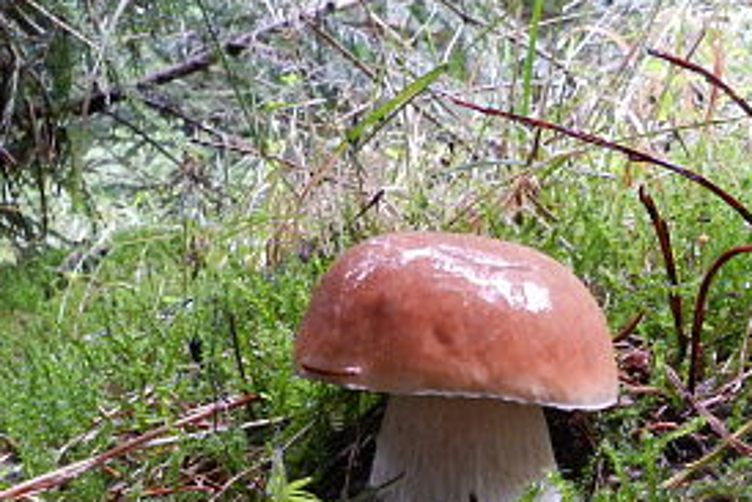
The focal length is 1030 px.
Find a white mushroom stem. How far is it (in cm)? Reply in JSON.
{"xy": [462, 462], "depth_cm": 30.4}
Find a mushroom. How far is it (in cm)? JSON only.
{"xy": [459, 368], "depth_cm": 26.6}
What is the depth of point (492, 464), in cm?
30.5
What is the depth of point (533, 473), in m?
0.307
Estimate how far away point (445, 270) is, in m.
0.276
